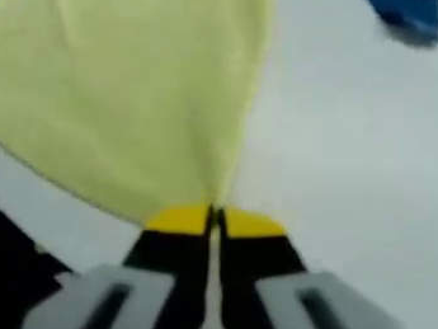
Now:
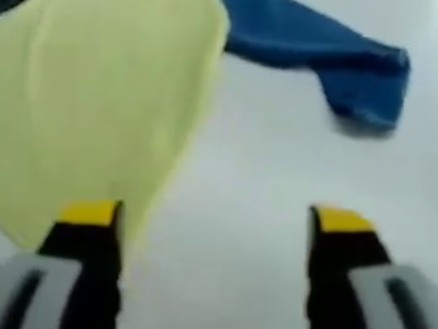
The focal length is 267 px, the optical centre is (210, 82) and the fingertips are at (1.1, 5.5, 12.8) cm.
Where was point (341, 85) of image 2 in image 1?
out of view
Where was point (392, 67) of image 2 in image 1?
out of view
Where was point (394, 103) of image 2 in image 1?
[435, 17]
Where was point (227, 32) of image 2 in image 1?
out of view
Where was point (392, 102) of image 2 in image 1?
[434, 16]
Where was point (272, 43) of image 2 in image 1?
out of view
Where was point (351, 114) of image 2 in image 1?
[401, 23]
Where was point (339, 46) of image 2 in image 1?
out of view
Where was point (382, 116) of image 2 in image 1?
[430, 25]
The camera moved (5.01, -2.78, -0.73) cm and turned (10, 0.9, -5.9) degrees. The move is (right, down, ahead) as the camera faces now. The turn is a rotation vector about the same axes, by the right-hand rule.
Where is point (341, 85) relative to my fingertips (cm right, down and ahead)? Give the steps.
Match in image 1: out of view, so can't triangulate
Depth ≈ 22.4 cm
Right of the camera ≈ 12.0 cm
Down from the camera ≈ 0.3 cm
From the fingertips = (right, down, depth) − fingertips = (12.0, 0.3, 22.4) − (1.1, 5.5, 12.8) = (10.9, -5.2, 9.6) cm
Between the fingers? no
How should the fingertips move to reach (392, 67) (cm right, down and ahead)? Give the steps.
Match in image 1: out of view, so can't triangulate
Depth ≈ 22.7 cm
Right of the camera ≈ 18.7 cm
Down from the camera ≈ -1.5 cm
From the fingertips = (right, down, depth) − fingertips = (18.7, -1.5, 22.7) − (1.1, 5.5, 12.8) = (17.6, -7.0, 9.9) cm
Between the fingers? no
